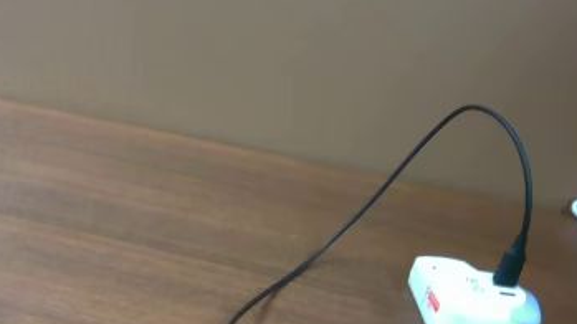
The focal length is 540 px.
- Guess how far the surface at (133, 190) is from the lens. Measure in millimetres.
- about 498 millimetres
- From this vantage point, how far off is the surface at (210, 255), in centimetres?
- about 43.0 centimetres
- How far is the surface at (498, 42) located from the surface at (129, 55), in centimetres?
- about 40.1 centimetres
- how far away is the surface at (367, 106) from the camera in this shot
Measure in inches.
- about 24.0 inches
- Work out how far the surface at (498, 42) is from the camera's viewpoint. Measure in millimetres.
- about 573 millimetres
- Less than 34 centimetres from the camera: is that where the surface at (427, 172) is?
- nope
